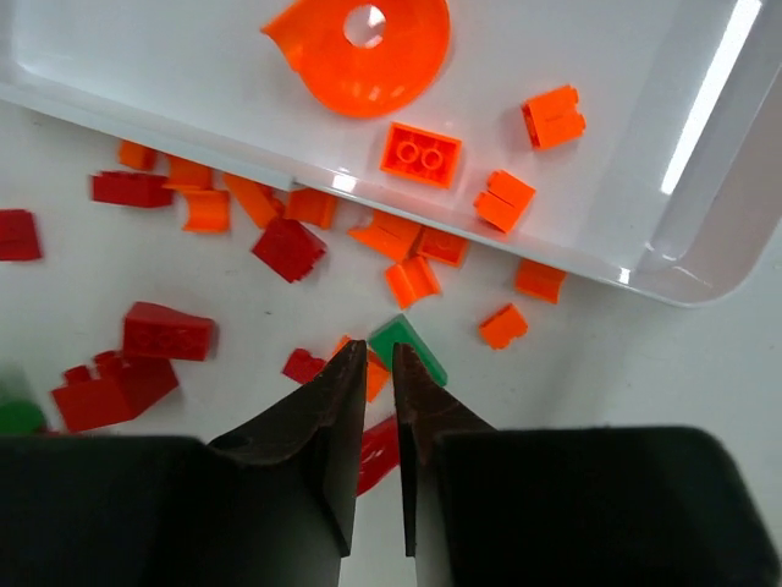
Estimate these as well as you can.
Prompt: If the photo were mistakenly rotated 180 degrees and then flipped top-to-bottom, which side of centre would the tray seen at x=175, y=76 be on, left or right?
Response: right

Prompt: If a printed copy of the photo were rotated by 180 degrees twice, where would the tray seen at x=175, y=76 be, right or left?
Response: left

